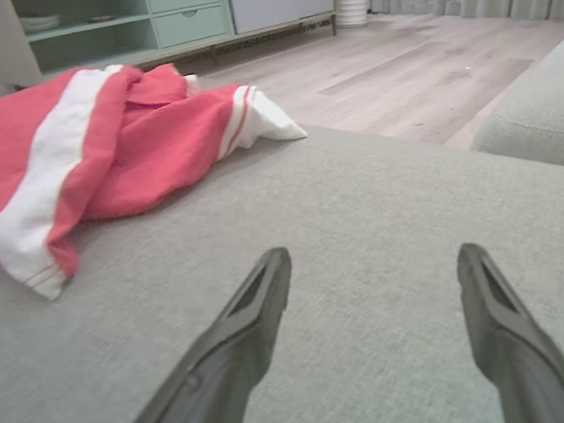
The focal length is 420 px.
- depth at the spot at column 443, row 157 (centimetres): 34.5
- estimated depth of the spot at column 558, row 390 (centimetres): 5.8
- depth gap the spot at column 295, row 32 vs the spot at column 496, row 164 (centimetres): 297.1
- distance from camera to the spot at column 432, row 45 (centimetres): 249.9
